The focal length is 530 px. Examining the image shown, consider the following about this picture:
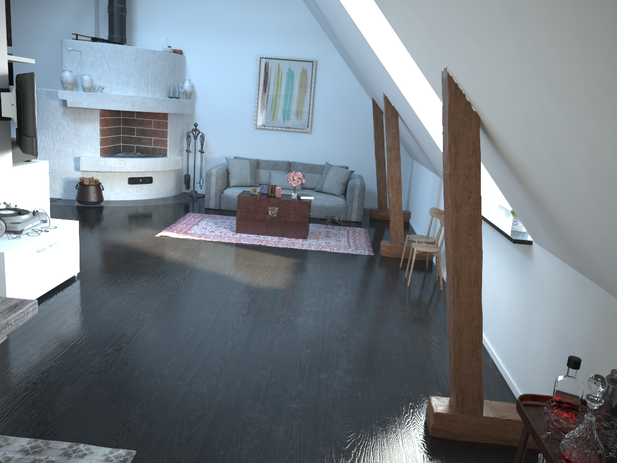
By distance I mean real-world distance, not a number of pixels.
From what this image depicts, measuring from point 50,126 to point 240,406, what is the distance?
259 inches

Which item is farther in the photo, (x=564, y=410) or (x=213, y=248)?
(x=213, y=248)

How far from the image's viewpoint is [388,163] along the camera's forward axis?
607 cm

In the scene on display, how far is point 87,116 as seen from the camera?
312 inches

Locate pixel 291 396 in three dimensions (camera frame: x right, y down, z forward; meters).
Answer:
(-0.10, 0.96, 3.10)

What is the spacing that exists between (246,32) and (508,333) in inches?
275

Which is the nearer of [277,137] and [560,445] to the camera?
[560,445]

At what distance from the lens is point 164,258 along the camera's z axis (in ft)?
18.1

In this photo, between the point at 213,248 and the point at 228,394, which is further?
the point at 213,248

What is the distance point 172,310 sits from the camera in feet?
13.8

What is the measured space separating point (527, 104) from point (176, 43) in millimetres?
8232

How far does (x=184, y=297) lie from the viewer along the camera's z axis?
177 inches

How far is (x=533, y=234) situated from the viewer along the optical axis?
3.13 meters

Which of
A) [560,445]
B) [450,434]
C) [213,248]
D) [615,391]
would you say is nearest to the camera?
[560,445]

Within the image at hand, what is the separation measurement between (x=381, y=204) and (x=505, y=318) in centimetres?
489

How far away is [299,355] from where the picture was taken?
3624 millimetres

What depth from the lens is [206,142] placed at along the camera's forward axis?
365 inches

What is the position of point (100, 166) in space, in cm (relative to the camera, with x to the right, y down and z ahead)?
(-312, -97, 800)

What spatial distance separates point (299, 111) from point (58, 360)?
6.54m

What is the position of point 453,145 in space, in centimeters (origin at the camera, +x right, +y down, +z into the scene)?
(67, -40, 249)

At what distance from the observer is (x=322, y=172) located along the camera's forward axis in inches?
339

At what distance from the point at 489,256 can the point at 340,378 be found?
5.24 ft

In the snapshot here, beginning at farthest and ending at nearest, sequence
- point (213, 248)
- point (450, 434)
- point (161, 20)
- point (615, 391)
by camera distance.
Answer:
point (161, 20) > point (213, 248) > point (450, 434) > point (615, 391)
